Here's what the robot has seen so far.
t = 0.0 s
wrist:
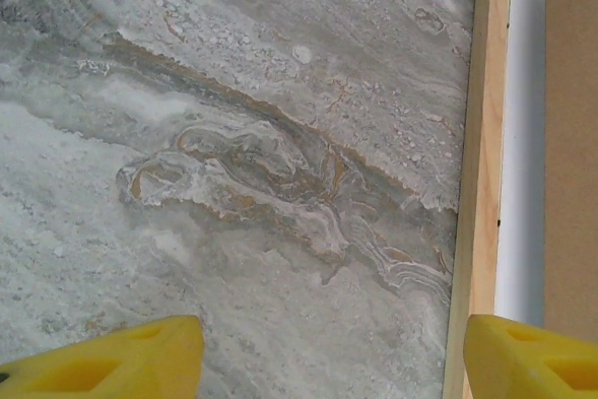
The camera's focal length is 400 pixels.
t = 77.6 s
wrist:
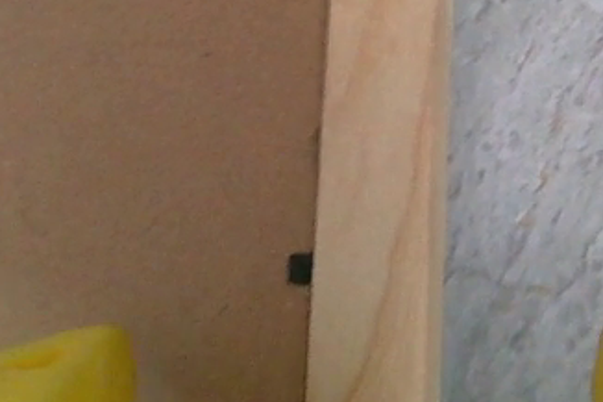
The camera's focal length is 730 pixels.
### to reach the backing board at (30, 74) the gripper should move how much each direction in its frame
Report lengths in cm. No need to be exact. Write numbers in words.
Six centimetres to the left, two centimetres up, five centimetres forward

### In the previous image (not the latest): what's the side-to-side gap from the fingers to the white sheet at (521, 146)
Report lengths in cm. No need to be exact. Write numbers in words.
Twelve centimetres to the right

